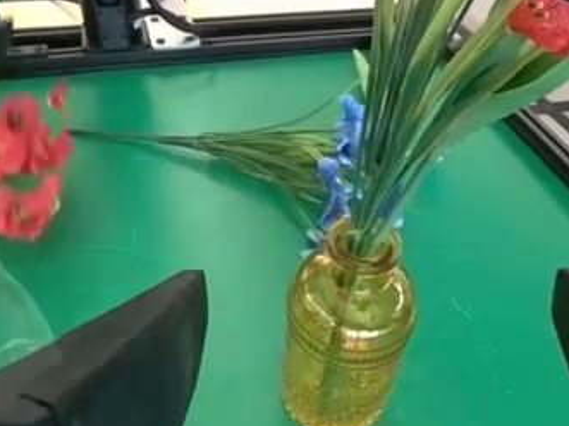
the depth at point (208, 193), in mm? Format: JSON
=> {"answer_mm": 449}
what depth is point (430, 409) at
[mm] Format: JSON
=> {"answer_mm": 318}
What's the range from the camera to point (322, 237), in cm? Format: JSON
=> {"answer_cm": 40.8}
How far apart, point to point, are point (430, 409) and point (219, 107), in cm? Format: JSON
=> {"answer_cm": 34.1}
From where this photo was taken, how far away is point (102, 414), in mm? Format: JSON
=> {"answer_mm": 68}
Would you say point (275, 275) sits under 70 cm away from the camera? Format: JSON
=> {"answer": true}
